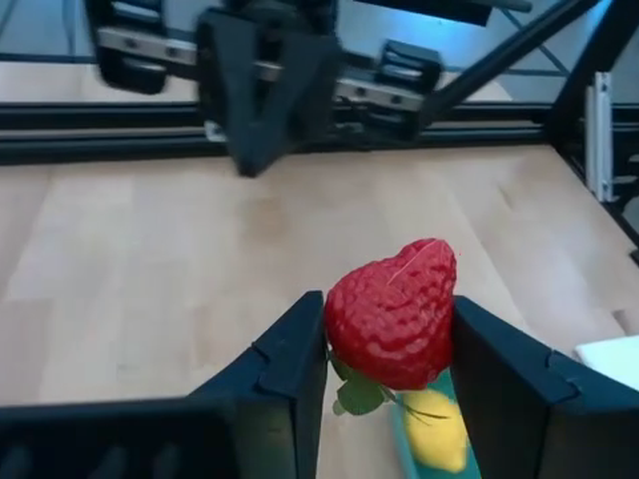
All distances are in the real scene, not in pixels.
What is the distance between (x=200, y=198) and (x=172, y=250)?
6.5cm

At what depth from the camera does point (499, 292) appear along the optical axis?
1.260ft

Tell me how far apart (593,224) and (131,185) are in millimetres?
485

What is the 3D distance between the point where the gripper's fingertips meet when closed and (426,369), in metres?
0.02

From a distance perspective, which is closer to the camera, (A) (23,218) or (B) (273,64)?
(B) (273,64)

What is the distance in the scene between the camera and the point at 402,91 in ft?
0.79

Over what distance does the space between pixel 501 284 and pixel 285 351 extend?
1.186 ft

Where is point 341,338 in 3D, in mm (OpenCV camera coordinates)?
(5, 21, 91)

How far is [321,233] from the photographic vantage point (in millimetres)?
407

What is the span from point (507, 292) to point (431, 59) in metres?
0.24

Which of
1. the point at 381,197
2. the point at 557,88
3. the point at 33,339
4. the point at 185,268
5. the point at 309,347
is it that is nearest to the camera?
the point at 309,347

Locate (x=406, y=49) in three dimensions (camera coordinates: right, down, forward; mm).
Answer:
(47, -103, 231)

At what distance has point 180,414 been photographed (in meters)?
0.04

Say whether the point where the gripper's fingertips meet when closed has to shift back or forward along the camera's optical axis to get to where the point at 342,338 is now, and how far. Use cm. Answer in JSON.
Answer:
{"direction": "back", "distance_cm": 1.7}

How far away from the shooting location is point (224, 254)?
1.245ft

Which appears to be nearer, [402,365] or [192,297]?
[402,365]

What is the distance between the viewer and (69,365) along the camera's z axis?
30.7cm

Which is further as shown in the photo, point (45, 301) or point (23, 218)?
point (23, 218)

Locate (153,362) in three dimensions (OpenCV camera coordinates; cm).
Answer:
(-11.6, 8.7, 31.4)

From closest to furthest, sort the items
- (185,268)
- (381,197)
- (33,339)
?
(33,339), (185,268), (381,197)

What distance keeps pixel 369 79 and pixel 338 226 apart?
0.19 m

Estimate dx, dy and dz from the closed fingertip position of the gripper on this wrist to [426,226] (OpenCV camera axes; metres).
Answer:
(0.089, -0.033, 0.319)

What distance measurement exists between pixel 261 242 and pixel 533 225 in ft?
0.94

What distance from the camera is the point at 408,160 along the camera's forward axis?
1.610ft

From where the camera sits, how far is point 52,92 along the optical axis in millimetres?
476

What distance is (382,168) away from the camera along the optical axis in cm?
47.7

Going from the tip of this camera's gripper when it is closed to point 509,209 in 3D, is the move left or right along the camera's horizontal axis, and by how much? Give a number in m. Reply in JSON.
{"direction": "right", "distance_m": 0.189}
